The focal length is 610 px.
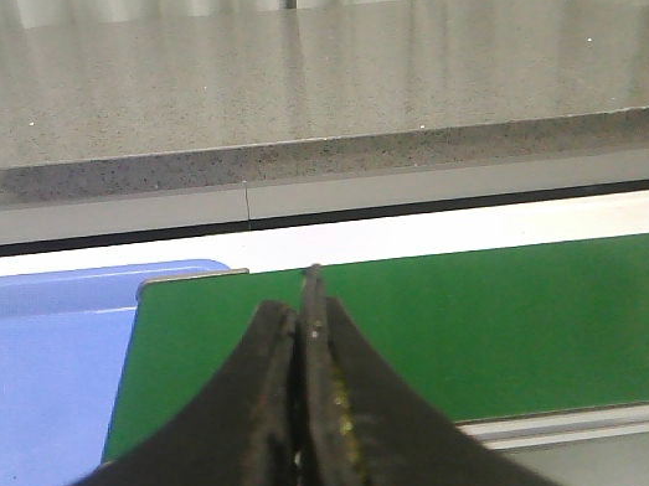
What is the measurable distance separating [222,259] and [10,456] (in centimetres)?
24.6

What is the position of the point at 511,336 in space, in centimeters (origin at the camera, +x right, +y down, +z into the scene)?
(11.0, 5.5, 37.1)

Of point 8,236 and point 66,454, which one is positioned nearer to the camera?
point 66,454

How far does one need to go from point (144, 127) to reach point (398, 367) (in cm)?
40.1

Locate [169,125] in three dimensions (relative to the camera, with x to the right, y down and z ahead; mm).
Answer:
(-161, -122, 621)

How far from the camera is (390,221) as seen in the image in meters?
0.622

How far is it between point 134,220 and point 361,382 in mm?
548

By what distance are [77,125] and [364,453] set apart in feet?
2.099

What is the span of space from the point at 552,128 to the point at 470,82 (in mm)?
129

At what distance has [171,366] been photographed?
362mm

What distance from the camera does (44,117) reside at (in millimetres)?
659

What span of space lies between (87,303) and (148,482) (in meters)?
0.476

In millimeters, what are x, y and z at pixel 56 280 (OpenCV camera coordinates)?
(-219, 31, 495)

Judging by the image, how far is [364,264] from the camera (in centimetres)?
43.9

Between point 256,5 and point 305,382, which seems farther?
point 256,5

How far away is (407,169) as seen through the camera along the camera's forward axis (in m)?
0.607

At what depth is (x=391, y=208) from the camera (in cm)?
62.9

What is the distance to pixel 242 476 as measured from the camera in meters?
0.066

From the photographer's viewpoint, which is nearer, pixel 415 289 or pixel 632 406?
pixel 632 406

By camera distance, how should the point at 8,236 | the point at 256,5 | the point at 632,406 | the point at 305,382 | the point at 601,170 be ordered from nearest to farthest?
the point at 305,382
the point at 632,406
the point at 8,236
the point at 601,170
the point at 256,5

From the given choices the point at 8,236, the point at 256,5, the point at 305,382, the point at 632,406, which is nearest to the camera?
the point at 305,382

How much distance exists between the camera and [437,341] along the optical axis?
37.0 centimetres

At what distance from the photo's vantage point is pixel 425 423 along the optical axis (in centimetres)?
7.5
